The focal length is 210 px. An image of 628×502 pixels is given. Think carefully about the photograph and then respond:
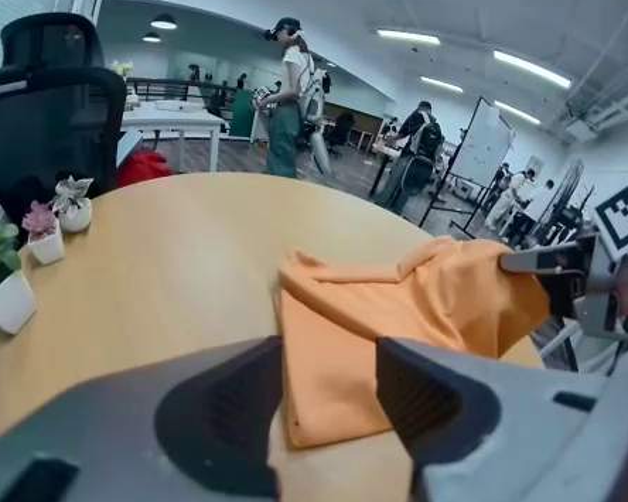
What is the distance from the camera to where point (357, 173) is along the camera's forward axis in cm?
391.9

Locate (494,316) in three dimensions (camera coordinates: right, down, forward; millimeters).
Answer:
(221, 86, 209)

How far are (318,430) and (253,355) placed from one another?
0.128 meters

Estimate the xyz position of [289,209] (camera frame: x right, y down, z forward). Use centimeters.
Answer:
(-6.1, -9.9, 50.7)

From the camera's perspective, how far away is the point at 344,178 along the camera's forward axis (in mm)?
3441

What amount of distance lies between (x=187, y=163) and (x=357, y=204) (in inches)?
102.69

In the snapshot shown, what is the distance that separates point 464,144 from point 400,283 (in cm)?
231.8

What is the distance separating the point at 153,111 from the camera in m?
1.105

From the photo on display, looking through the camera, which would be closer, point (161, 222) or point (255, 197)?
point (161, 222)

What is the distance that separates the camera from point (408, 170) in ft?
6.075

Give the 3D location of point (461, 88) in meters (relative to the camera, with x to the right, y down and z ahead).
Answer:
(3.602, -4.005, 3.653)

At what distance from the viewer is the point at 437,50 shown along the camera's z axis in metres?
3.087

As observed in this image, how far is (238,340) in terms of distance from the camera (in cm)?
23.3

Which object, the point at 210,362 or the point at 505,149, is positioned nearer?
the point at 210,362

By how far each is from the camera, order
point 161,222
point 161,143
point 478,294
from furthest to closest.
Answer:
point 161,143, point 161,222, point 478,294

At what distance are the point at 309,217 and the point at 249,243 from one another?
0.585ft

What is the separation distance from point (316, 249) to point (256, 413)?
1.075 ft

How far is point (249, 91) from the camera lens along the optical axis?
3.143 meters

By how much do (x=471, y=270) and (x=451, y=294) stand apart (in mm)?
43

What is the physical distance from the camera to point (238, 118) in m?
3.369

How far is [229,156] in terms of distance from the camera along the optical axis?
290.5cm

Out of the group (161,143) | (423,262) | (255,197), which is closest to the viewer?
(423,262)

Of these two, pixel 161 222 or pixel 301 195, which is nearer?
pixel 161 222
